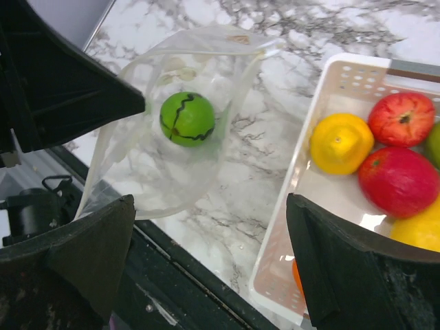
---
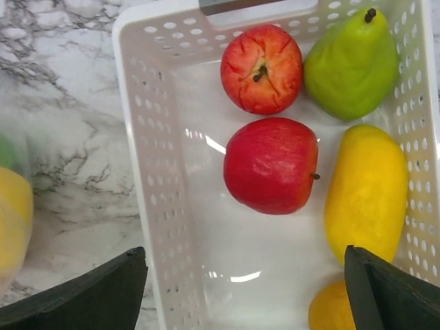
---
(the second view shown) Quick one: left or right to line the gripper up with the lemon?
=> left
